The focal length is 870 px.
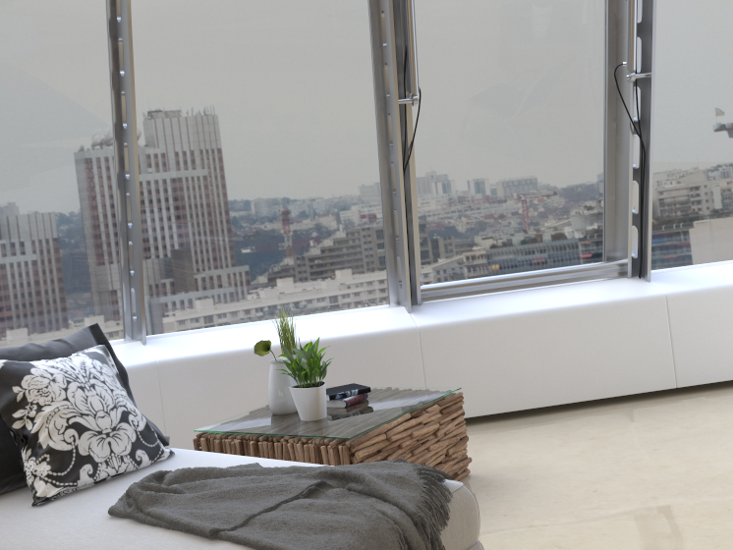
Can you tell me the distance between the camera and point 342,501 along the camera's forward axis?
8.27 feet

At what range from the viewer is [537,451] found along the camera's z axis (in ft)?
15.0

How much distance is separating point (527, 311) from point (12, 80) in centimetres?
323

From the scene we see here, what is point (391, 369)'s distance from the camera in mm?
5183

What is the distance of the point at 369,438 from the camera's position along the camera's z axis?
3.57 m

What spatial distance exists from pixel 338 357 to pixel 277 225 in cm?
93

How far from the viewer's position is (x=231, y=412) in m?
5.05

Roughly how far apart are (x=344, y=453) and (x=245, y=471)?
76 centimetres

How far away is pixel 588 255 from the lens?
19.2ft

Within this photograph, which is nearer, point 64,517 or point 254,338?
point 64,517

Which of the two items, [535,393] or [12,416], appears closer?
[12,416]

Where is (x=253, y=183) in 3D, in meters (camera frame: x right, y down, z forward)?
(-0.70, -0.56, 5.29)

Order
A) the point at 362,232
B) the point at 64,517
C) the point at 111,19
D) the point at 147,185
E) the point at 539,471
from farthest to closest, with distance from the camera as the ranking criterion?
the point at 362,232 > the point at 147,185 > the point at 111,19 > the point at 539,471 > the point at 64,517

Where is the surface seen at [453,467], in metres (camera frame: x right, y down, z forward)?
(0.40, 0.89, 4.12)

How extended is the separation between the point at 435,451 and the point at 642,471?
36.8 inches

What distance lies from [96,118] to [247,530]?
129 inches

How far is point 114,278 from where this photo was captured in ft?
17.3

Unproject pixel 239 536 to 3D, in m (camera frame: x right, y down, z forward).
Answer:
(-0.33, 0.68, 2.27)

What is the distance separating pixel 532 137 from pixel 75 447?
3.58 m

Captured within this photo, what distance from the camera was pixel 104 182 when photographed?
5064 mm

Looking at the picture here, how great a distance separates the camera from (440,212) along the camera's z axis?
557cm

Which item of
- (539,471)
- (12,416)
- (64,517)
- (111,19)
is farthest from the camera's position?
(111,19)

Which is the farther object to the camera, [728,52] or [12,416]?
[728,52]
